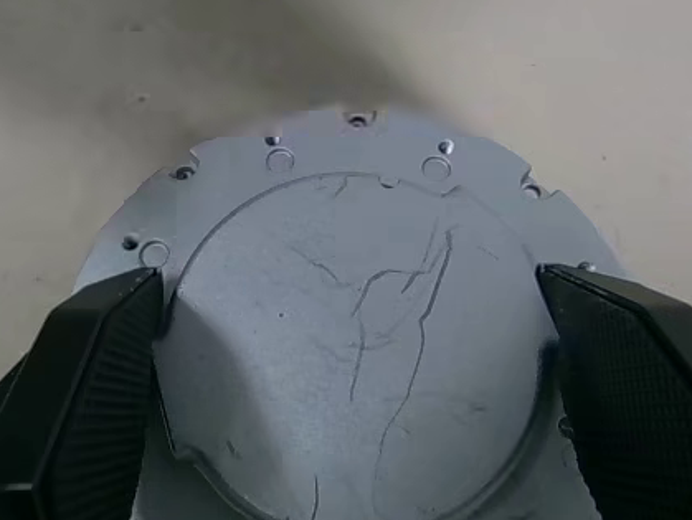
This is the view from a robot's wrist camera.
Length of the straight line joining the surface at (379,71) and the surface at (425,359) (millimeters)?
Best guess: 86mm.
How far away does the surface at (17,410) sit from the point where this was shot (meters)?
It's about 0.061m away.
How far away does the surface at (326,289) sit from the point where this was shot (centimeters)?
Its depth is about 9.6cm.
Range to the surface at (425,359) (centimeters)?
9.4cm, roughly.
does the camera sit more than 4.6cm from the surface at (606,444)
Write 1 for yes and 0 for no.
1
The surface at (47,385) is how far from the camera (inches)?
Roughly 2.5in from the viewpoint.
